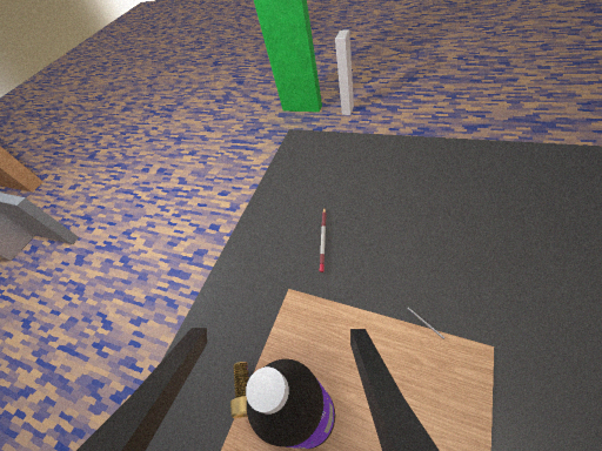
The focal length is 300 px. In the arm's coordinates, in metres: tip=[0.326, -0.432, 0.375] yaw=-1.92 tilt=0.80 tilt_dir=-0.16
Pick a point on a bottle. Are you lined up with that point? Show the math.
Bottle: pixel (294, 409)
Where the gripper would land if lowered vertically: (337, 408)
Gap right in the image ≈ -0.021 m
Gap up in the image ≈ -0.015 m
Image right, in the arm's axes = (cos(yaw), sin(yaw)) = (cos(-1.92), sin(-1.92)) = (-0.342, -0.940)
Image up, in the arm's axes = (-sin(yaw), cos(yaw)) = (0.940, -0.342)
Move = gap right × image right + gap up × image up = -0.021 × (-0.342, -0.940) + (-0.015) × (0.940, -0.342) = (-0.007, 0.025) m
New position = tip + move = (0.326, -0.432) + (-0.007, 0.025) = (0.319, -0.407) m
Length of the move = √((-0.007)² + 0.025²) = 0.026 m
Lined up (within 0.02 m)? 0.026 ≥ 0.02, so no
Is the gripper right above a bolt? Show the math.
Bolt: pixel (240, 390)
Where the gripper would land if lowered vertically: (337, 408)
Gap right in the image ≈ -0.118 m
Gap up in the image ≈ 0.020 m
Image right, in the arm's axes = (cos(yaw), sin(yaw)) = (cos(-1.92), sin(-1.92)) = (-0.342, -0.940)
Image up, in the arm's axes = (-sin(yaw), cos(yaw)) = (0.940, -0.342)
Move = gap right × image right + gap up × image up = -0.118 × (-0.342, -0.940) + 0.020 × (0.940, -0.342) = (0.059, 0.104) m
New position = tip + move = (0.326, -0.432) + (0.059, 0.104) = (0.385, -0.328) m
Length of the move = √(0.059² + 0.104²) = 0.120 m
Lined up (within 0.02 m)? 0.120 ≥ 0.02, so no
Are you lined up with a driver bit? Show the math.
Driver bit: pixel (426, 323)
Where the gripper would land if lowered vertically: (337, 408)
Gap right in the image ≈ 0.126 m
Gap up in the image ≈ 0.096 m
Image right, in the arm's axes = (cos(yaw), sin(yaw)) = (cos(-1.92), sin(-1.92)) = (-0.342, -0.940)
Image up, in the arm's axes = (-sin(yaw), cos(yaw)) = (0.940, -0.342)
Move = gap right × image right + gap up × image up = 0.126 × (-0.342, -0.940) + 0.096 × (0.940, -0.342) = (0.047, -0.151) m
New position = tip + move = (0.326, -0.432) + (0.047, -0.151) = (0.373, -0.583) m
Length of the move = √(0.047² + (-0.151)²) = 0.158 m
Lined up (within 0.02 m)? 0.158 ≥ 0.02, so no
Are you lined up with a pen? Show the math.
Pen: pixel (322, 242)
Where the gripper would land if lowered vertically: (337, 408)
Gap right in the image ≈ -0.008 m
Gap up in the image ≈ 0.241 m
Image right, in the arm's axes = (cos(yaw), sin(yaw)) = (cos(-1.92), sin(-1.92)) = (-0.342, -0.940)
Image up, in the arm's axes = (-sin(yaw), cos(yaw)) = (0.940, -0.342)
Move = gap right × image right + gap up × image up = -0.008 × (-0.342, -0.940) + 0.241 × (0.940, -0.342) = (0.229, -0.075) m
New position = tip + move = (0.326, -0.432) + (0.229, -0.075) = (0.555, -0.507) m
Length of the move = √(0.229² + (-0.075)²) = 0.241 m
Lined up (within 0.02 m)? 0.241 ≥ 0.02, so no
